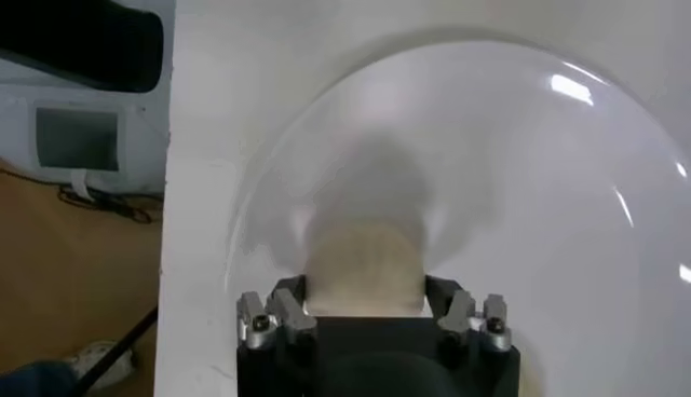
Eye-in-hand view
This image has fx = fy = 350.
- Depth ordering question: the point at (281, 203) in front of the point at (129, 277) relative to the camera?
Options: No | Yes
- Yes
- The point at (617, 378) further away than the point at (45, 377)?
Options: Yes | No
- No
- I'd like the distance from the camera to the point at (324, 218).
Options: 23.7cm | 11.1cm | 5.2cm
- 23.7cm
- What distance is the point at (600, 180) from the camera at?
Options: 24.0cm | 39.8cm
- 24.0cm
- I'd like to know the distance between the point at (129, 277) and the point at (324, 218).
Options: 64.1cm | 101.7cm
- 101.7cm
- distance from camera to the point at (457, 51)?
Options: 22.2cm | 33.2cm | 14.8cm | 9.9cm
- 22.2cm
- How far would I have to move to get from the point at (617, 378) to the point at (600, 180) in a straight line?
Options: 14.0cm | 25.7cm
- 14.0cm
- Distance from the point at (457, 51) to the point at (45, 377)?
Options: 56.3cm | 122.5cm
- 122.5cm
